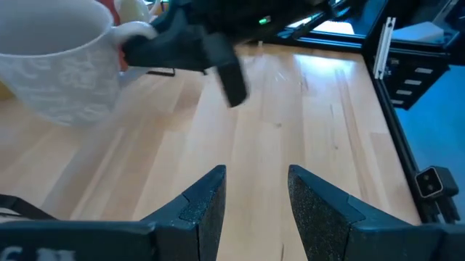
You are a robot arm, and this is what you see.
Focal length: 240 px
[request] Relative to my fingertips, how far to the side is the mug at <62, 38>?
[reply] 0.186 m left
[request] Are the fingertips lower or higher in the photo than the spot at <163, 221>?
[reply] higher
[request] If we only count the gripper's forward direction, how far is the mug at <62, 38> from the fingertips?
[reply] around 0.158 m
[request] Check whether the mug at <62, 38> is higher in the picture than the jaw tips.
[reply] yes
